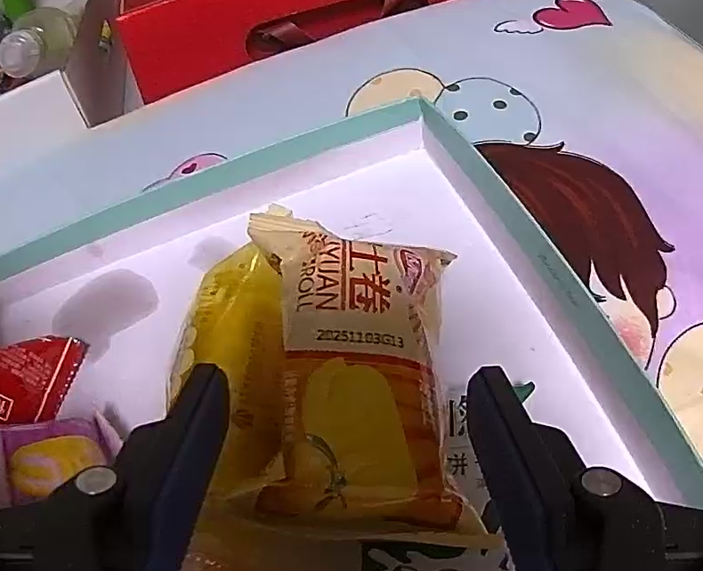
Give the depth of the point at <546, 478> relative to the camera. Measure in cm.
7.9 cm
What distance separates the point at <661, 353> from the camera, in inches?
7.0 in
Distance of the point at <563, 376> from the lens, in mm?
184 mm
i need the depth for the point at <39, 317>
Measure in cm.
23.8 cm
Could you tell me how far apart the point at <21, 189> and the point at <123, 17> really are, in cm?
14.8 cm
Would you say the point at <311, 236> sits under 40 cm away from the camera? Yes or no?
yes
